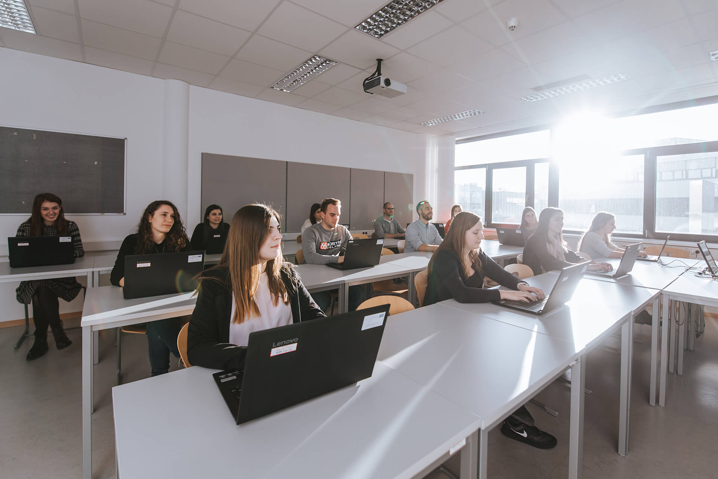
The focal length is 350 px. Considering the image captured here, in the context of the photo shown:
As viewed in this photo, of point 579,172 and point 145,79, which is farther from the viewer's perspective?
point 579,172

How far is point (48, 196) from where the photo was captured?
3.45 meters

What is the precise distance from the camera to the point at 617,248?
4156 millimetres

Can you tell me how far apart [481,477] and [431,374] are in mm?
323

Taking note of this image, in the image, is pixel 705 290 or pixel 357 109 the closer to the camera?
pixel 705 290

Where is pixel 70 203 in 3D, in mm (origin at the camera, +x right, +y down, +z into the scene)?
(-3335, -418, 4004)

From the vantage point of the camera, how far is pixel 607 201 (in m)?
5.68

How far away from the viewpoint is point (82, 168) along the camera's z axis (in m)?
4.04

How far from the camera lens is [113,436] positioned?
2.04m

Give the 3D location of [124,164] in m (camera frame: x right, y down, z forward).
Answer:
(-2.89, -0.92, 4.26)

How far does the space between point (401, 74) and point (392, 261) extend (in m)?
2.31

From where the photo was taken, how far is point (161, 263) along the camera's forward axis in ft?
6.91

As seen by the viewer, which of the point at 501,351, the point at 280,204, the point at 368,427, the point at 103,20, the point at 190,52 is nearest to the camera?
the point at 368,427

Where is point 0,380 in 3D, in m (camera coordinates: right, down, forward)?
(-2.67, 1.05, 2.58)

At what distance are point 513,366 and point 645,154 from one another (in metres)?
5.74

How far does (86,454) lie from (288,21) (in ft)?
10.9

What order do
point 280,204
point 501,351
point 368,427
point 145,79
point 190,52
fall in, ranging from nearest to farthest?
point 368,427
point 501,351
point 190,52
point 145,79
point 280,204

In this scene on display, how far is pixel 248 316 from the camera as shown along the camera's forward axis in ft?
4.68

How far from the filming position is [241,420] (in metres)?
0.91

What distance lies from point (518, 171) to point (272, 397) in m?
6.94

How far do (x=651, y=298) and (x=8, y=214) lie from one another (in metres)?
5.86

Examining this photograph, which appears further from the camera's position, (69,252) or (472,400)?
(69,252)

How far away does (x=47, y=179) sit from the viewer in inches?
152
